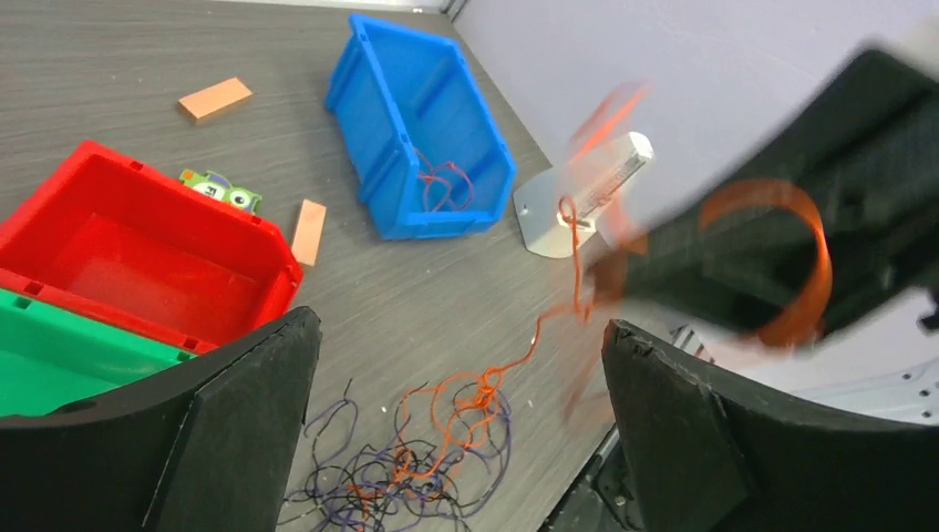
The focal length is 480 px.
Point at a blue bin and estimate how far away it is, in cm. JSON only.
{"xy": [415, 110], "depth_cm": 67.5}
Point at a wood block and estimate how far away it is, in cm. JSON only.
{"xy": [216, 99], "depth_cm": 49.1}
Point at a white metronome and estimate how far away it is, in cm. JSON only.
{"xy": [595, 188], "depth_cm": 62.1}
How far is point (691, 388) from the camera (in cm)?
9.2
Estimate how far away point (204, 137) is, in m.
0.477
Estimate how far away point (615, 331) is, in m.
0.137
